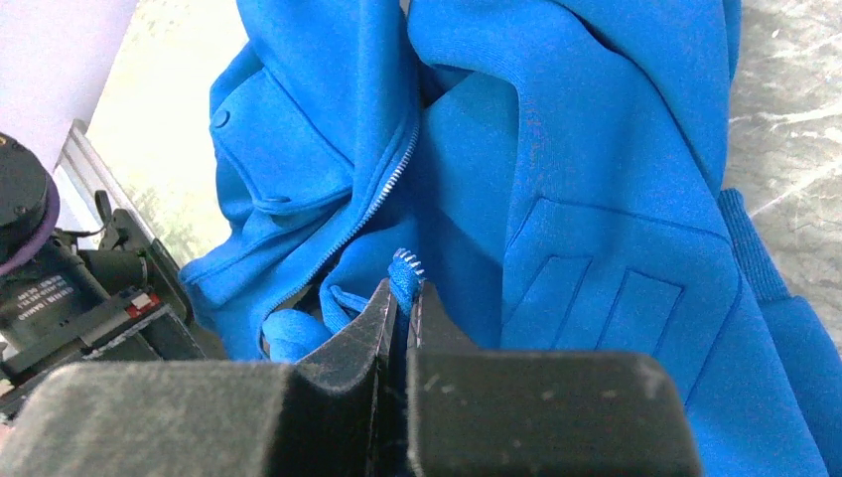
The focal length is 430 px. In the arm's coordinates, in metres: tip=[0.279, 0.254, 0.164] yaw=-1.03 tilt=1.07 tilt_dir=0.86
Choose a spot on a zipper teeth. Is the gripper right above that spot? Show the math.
Zipper teeth: pixel (413, 139)
Going straight down, the gripper lands at: (505, 289)
Error right in the picture ≈ -0.043 m
Error up in the picture ≈ 0.083 m
Picture right, in the arm's axes = (cos(yaw), sin(yaw)) = (cos(-1.03), sin(-1.03)) = (0.515, -0.857)
Picture up, in the arm's axes = (-sin(yaw), cos(yaw)) = (0.857, 0.515)
Move = error right · picture right + error up · picture up = -0.043 · (0.515, -0.857) + 0.083 · (0.857, 0.515) = (0.049, 0.080) m
New position = tip + move = (0.279, 0.254) + (0.049, 0.080) = (0.328, 0.334) m
Length of the move = √(0.049² + 0.080²) = 0.094 m
Lined up (within 0.02 m)? 0.094 ≥ 0.02, so no
